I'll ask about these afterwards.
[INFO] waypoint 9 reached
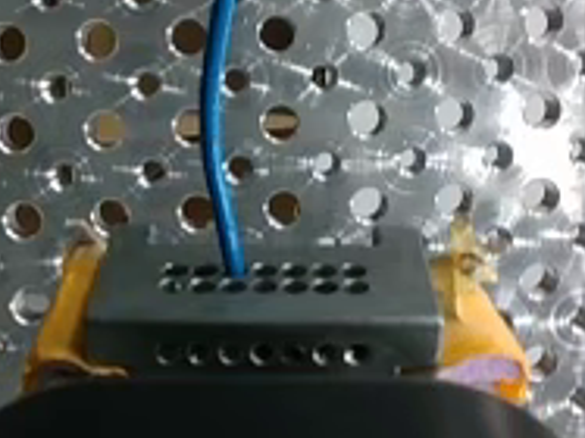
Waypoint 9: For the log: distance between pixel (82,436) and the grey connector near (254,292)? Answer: Measured in 3D, the distance from pixel (82,436) to the grey connector near (254,292) is 38 mm.
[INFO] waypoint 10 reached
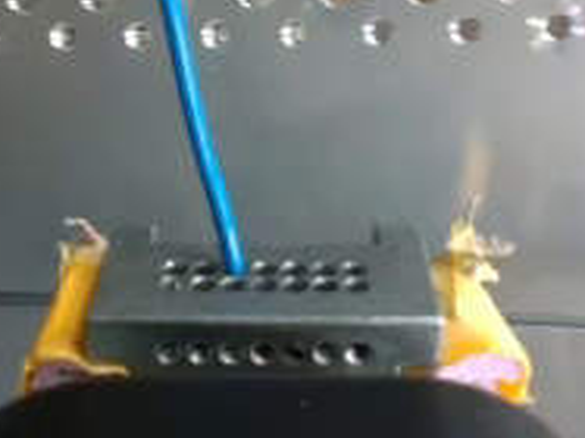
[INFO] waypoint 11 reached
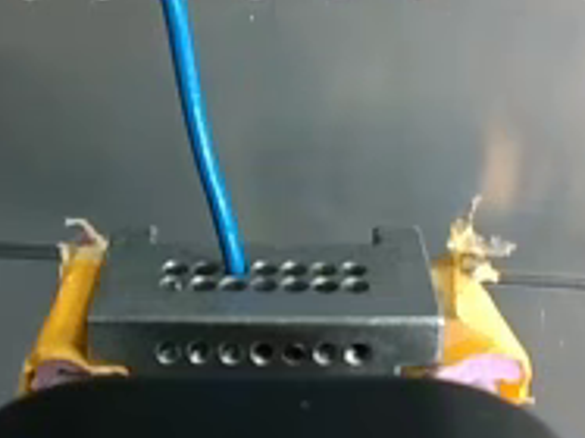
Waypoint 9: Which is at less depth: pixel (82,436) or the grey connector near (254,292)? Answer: In the depth comparison of pixel (82,436) and the grey connector near (254,292), the closer one is pixel (82,436).
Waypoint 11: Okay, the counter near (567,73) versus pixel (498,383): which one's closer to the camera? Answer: In the depth comparison of the counter near (567,73) and pixel (498,383), the closer one is pixel (498,383).
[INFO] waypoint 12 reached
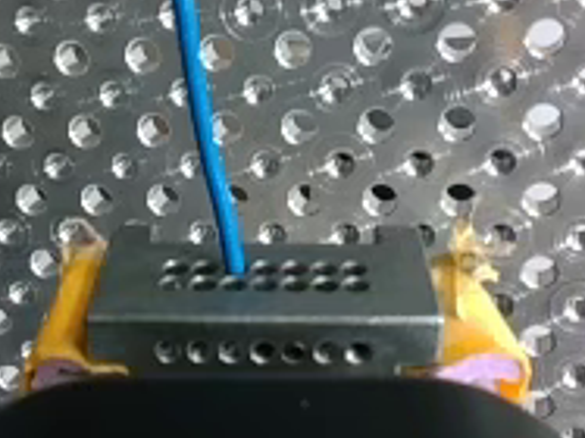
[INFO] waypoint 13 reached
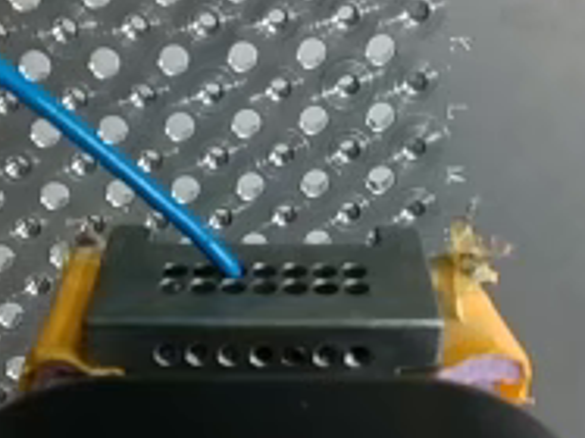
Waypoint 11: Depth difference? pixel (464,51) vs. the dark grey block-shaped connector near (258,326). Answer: Taking the dark grey block-shaped connector near (258,326) as the reference, pixel (464,51) is farther away by 112 mm.
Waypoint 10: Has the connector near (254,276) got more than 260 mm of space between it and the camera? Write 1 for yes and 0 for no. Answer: 0
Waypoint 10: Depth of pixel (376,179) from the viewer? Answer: Seen from the camera, pixel (376,179) lies at a depth of 232 mm.
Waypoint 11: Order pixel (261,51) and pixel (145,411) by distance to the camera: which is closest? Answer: Of the two, pixel (261,51) and pixel (145,411), the one nearest the camera is pixel (145,411).
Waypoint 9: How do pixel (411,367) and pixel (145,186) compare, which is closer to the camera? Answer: Between pixel (411,367) and pixel (145,186), the one that comes first in depth is pixel (411,367).
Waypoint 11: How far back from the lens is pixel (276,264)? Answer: The estimated depth of pixel (276,264) from the camera is 119 mm.
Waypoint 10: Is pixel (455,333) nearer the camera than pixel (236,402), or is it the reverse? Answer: Of pixel (455,333) and pixel (236,402), the one in front from the camera's view is pixel (236,402).
